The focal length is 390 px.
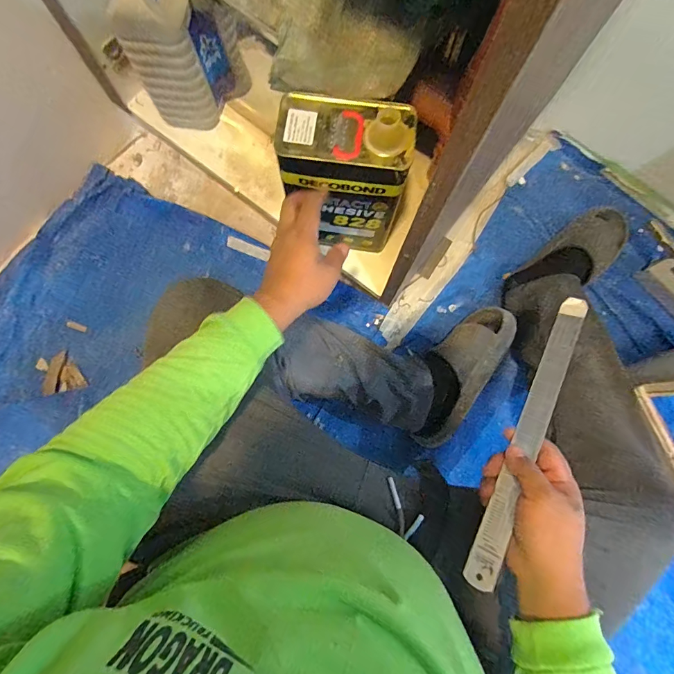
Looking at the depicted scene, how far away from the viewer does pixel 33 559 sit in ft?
0.741

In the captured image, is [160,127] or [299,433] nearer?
[299,433]

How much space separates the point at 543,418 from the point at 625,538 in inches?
6.49

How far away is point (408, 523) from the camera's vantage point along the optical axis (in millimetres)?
413

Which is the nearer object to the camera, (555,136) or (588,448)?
(588,448)

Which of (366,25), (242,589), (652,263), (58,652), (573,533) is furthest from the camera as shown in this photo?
(652,263)

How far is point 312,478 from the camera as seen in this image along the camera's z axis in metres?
0.444

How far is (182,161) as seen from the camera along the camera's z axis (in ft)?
2.767

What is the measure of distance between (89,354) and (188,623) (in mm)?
713

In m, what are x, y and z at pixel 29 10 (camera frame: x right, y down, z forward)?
(-0.503, -0.534, 0.633)

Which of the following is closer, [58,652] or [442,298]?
[58,652]

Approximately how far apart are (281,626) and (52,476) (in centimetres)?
20.2

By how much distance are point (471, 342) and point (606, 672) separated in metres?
0.448

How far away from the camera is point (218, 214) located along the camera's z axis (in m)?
0.838

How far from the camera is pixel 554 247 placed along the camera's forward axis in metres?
0.770

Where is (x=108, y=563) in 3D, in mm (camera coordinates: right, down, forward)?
(-160, 158, 271)

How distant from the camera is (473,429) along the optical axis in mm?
732

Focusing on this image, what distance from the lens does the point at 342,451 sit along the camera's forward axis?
453 millimetres

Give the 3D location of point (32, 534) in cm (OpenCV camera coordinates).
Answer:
(-18.7, 12.1, 23.8)

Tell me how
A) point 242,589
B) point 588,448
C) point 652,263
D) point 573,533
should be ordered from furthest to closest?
point 652,263
point 588,448
point 573,533
point 242,589

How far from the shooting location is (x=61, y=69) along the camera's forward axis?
728 millimetres

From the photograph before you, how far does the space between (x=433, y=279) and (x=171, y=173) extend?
612 millimetres

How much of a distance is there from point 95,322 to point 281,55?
24.43 inches
